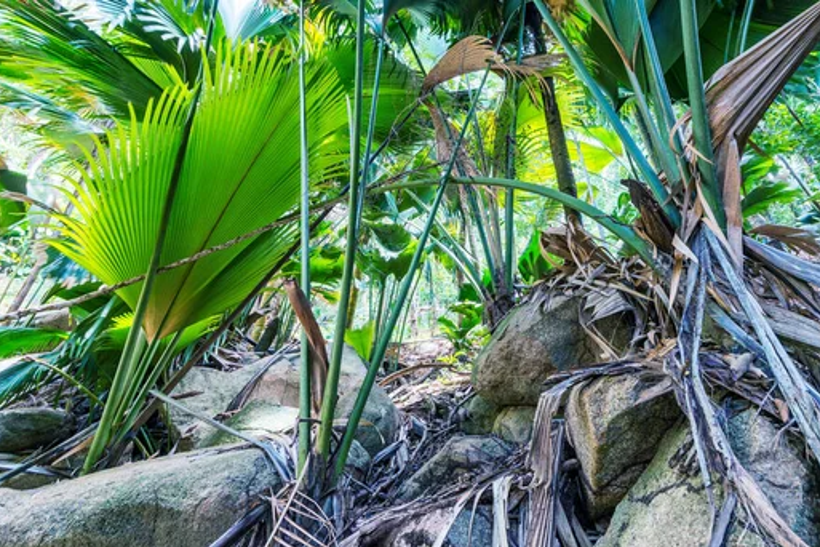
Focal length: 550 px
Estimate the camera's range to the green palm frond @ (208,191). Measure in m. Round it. 2.0
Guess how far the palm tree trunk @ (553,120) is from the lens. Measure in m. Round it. 3.1
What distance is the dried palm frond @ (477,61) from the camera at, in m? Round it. 2.3
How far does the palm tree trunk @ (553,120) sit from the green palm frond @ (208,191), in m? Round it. 1.9
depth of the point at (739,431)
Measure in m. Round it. 1.4
